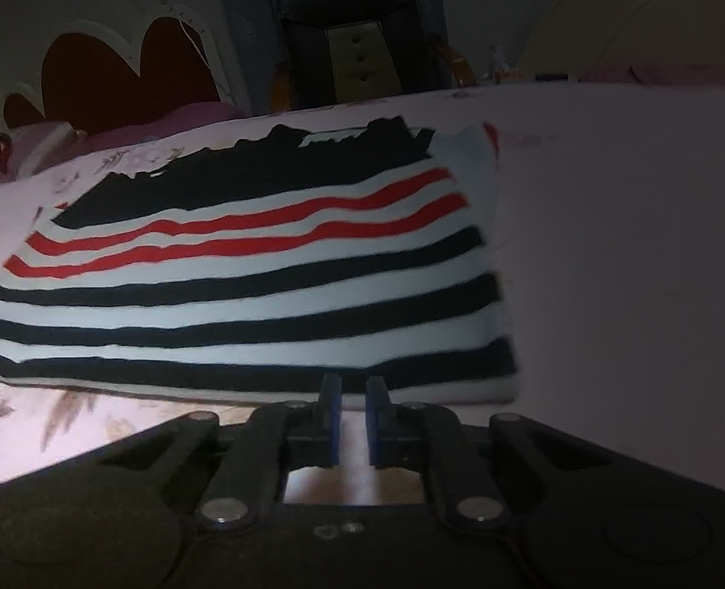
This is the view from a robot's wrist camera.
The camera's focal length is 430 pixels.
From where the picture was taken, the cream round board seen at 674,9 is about 104.1 cm away.
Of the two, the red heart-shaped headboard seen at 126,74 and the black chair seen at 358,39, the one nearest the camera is the black chair.
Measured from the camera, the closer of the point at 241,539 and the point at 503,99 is the point at 241,539.
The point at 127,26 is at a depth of 137.7 cm.
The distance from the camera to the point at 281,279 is 26.0 cm.
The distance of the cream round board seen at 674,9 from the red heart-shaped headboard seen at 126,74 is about 223.8 cm.
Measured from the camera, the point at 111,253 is 31.7 cm away.
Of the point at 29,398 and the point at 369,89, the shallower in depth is the point at 29,398.
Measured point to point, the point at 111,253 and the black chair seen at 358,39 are 117.7 cm apart.
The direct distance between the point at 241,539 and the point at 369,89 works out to 140.3 cm.
